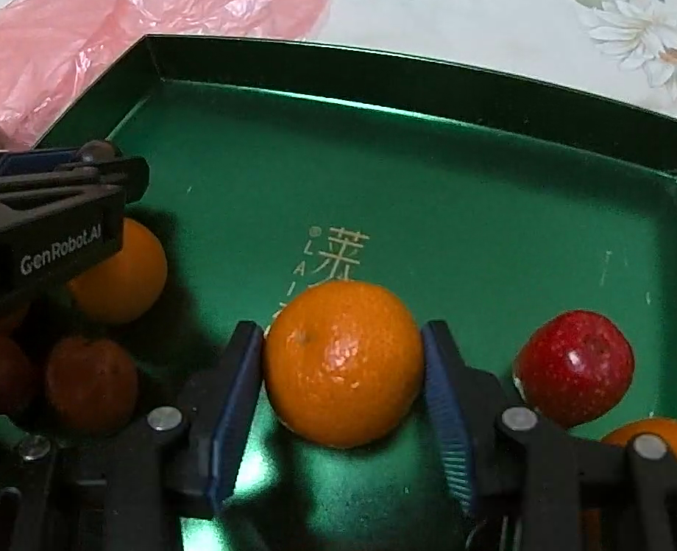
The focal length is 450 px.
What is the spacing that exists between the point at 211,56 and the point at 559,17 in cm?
22.4

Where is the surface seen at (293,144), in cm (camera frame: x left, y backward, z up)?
(2.0, -19.5, 5.8)

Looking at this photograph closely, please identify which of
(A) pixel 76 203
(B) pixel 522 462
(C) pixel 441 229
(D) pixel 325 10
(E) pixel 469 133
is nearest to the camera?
(B) pixel 522 462

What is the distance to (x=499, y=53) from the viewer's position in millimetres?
221

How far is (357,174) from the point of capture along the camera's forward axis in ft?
0.601

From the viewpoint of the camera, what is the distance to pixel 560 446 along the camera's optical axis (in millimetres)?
66

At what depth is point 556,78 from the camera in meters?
0.205

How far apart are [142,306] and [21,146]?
0.483 feet

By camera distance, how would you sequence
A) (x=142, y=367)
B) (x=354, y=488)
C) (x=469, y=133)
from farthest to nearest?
(x=469, y=133), (x=142, y=367), (x=354, y=488)

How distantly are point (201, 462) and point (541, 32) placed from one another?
0.282 m

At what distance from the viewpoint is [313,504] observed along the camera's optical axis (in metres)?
0.121

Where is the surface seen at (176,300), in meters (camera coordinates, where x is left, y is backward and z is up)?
(0.059, -0.159, -0.010)

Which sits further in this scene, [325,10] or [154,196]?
[325,10]

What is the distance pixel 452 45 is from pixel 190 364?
21.2cm

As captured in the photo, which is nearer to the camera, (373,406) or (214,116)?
(373,406)

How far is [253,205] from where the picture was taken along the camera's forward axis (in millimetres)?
179

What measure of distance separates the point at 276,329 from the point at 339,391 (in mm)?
24

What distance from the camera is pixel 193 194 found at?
185 mm

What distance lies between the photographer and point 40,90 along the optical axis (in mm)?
246

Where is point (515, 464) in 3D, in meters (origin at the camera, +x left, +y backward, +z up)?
(-0.029, -0.068, -0.033)

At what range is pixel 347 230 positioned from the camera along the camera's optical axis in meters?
0.170

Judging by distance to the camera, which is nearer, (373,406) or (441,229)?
(373,406)
